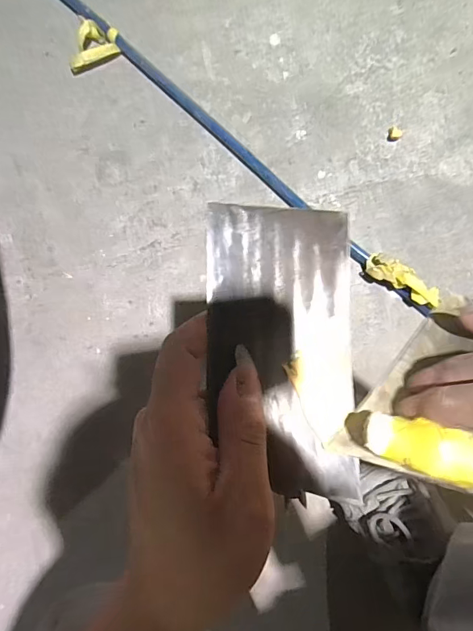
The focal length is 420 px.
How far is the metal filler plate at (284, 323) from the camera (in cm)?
20.7
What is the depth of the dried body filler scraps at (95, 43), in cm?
50.4
